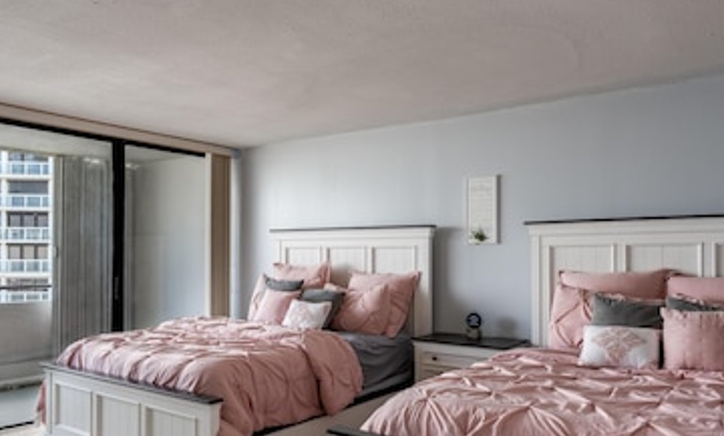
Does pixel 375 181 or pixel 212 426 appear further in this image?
pixel 375 181

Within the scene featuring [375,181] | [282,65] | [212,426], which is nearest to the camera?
[212,426]

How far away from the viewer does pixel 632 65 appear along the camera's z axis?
11.7ft

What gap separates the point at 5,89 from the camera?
400cm

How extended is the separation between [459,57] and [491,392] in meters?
1.86

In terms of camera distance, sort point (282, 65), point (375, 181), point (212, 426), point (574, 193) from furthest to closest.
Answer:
point (375, 181) > point (574, 193) > point (282, 65) > point (212, 426)

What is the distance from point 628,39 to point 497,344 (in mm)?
1999

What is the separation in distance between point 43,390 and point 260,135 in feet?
8.89

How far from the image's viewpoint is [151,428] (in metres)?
3.17

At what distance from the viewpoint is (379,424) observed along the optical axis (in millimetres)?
2379

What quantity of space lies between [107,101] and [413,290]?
2.54 meters

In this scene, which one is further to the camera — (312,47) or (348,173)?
(348,173)

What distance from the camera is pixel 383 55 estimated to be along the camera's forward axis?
339cm

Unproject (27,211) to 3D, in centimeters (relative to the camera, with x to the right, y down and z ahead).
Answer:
(-252, -4, 466)

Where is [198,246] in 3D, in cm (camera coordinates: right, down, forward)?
(-155, 28, 586)

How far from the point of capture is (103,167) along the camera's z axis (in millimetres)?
5184

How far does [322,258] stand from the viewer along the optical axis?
5.26 m

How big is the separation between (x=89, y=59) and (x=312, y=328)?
213 cm

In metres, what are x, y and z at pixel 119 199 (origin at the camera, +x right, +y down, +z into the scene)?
(-2.03, -0.14, 5.20)

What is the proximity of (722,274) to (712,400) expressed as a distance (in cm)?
150

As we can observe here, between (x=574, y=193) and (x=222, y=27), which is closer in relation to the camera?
(x=222, y=27)

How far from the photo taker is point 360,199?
5.24 meters

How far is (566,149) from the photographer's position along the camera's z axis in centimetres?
428
